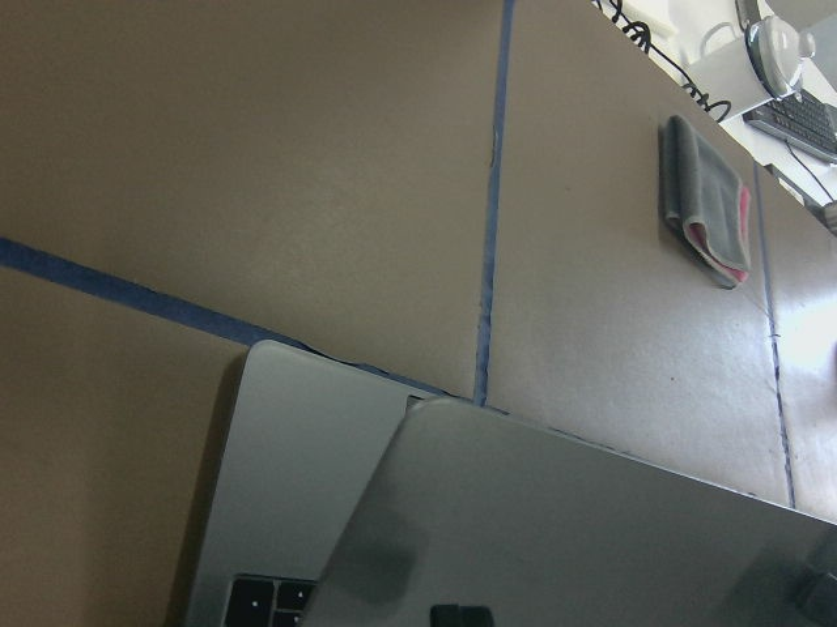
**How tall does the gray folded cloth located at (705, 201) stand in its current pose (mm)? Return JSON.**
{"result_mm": 29}

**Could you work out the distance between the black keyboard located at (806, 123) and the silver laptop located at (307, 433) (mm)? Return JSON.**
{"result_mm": 1242}

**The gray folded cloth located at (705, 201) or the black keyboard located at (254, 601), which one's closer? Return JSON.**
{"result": "black keyboard"}

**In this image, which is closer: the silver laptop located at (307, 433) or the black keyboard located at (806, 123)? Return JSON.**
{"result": "silver laptop"}

